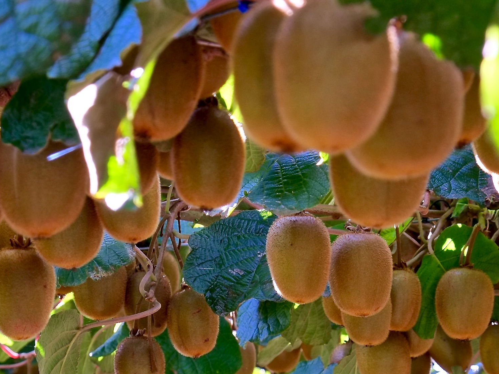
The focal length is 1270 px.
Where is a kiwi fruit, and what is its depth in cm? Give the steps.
Position in the image: (414, 116)
Opposite edges: (390, 178), (438, 59)
Span in the image = sqrt((438 - 390)^2 + (178 - 59)^2) = 128 px
Real span ≈ 5.7 cm
Depth = focal length * real span / span in the image = 1270 * 5.7 / 128 = 56.6 cm
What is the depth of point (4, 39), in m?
0.600
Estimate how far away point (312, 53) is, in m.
0.543
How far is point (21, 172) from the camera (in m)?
0.692
